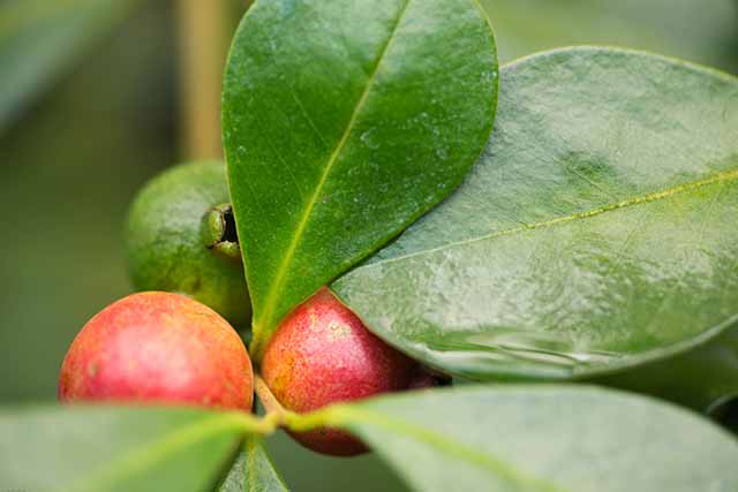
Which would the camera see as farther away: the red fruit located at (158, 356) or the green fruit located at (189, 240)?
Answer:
the green fruit
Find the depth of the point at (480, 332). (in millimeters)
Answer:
approx. 181 millimeters
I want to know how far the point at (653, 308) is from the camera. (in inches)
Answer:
approx. 7.0 inches
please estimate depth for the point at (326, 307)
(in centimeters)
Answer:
approx. 19.6 centimeters
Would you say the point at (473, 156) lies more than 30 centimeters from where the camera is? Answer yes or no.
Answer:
no
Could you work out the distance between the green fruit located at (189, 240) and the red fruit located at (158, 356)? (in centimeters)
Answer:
approx. 3.6 centimeters
